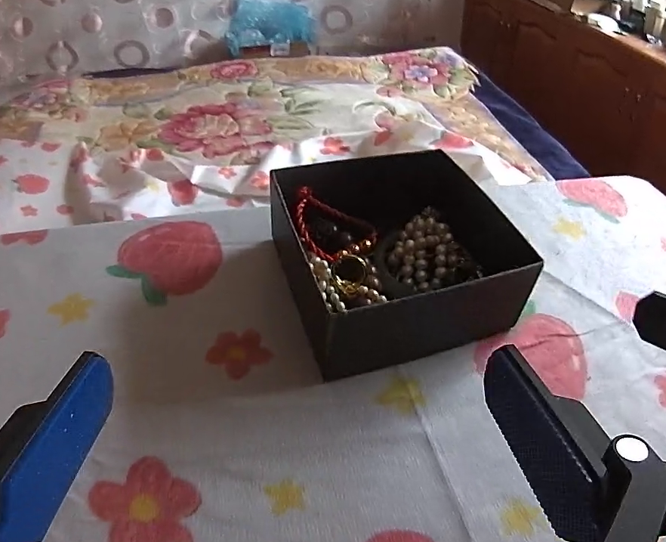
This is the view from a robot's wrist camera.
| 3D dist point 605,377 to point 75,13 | 2.119 m |
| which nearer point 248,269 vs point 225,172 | point 248,269 |
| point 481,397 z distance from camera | 0.241 m |
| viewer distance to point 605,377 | 0.248 m |
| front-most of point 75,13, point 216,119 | point 216,119 |
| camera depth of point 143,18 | 1.636 m |
